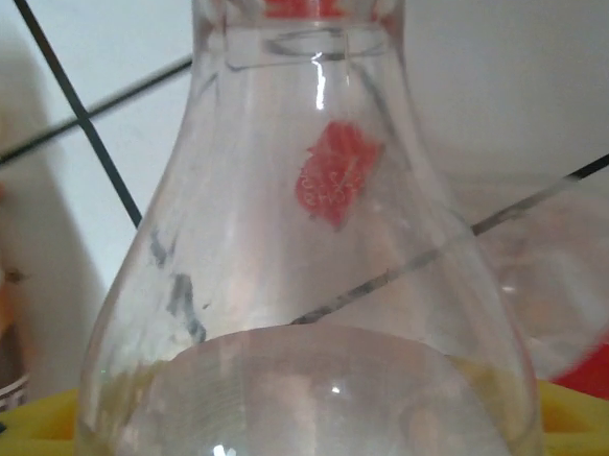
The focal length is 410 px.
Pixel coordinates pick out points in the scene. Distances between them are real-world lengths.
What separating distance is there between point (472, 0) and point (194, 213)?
0.411ft

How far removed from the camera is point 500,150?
5.92 inches

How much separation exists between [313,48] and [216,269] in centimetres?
8.7

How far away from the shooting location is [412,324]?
0.498 feet

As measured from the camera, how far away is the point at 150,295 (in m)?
0.15

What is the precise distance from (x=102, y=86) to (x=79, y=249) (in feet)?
0.19

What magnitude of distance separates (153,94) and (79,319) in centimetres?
8.4

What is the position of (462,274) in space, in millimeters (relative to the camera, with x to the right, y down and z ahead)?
(58, 17, 152)

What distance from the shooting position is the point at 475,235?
151mm

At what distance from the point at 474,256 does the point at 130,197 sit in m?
0.13

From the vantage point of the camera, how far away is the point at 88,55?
0.14 m

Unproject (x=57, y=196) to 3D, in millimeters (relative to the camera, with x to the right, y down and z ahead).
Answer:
(-87, -11, 143)

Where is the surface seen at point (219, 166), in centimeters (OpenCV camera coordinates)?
(-3.1, -2.2, 14.8)

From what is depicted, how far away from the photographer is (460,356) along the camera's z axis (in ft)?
0.49

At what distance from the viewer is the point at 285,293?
15.2 cm

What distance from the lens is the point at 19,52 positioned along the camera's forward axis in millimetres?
140

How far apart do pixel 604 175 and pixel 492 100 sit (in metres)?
0.05

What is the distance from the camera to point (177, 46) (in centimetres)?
14.2
